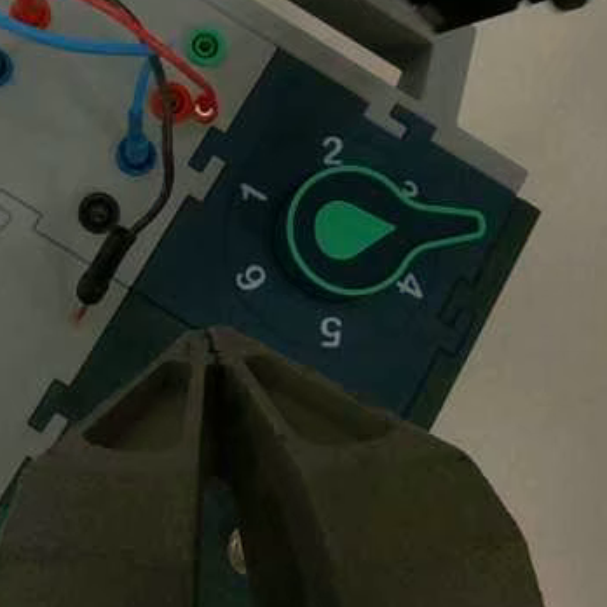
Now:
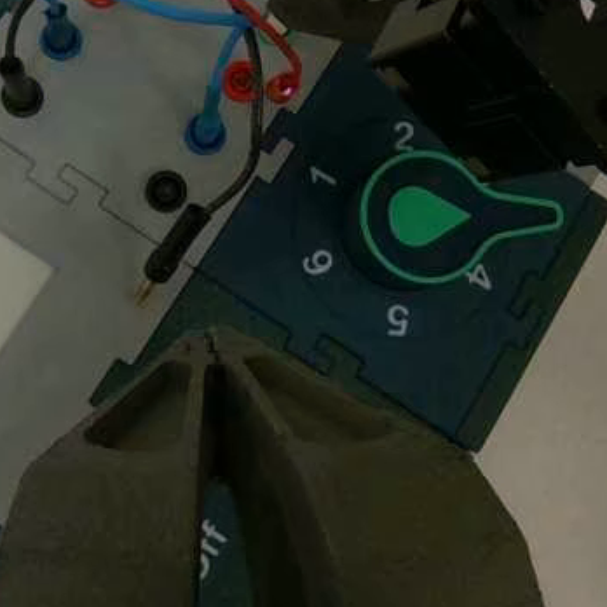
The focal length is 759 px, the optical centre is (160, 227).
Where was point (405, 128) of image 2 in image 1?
[333, 142]
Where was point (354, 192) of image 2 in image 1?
[281, 209]
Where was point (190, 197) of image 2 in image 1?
[122, 218]
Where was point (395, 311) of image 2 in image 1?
[328, 323]
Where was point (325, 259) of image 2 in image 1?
[258, 274]
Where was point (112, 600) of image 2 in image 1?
on the gripper
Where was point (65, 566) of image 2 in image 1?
on the gripper
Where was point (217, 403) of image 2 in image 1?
on the gripper
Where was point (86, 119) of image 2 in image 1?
[18, 144]
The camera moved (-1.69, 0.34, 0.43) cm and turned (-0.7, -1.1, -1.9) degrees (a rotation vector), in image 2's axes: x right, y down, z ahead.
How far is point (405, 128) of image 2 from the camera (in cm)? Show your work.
In image 1: (333, 142)
Lens distortion: small
Corrected for the turn = (333, 142) rotated by (0.7, 1.1, 1.9) degrees = (352, 138)
Parallax in x = 352 − 405 = -53 px
Pixels from centre = 352 − 160 = 192 px
Depth = (focal length × move right − pixels from centre × move ahead) ÷ parallax = (759 × (-1.69) − 192 × 0.43) ÷ (-53) = (-1282.71 − 82.56) ÷ (-53) = -1365.27 ÷ (-53) = 25.8 cm
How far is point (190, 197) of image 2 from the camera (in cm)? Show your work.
In image 1: (122, 218)
Lens distortion: small
Corrected for the turn = (122, 218) rotated by (0.7, 1.1, 1.9) degrees = (137, 208)
Parallax in x = 137 − 190 = -53 px
Pixels from centre = 137 − 160 = -23 px
Depth = (focal length × move right − pixels from centre × move ahead) ÷ parallax = (759 × (-1.69) − (-23) × 0.43) ÷ (-53) = (-1282.71 − (-9.89)) ÷ (-53) = -1272.82 ÷ (-53) = 24.0 cm
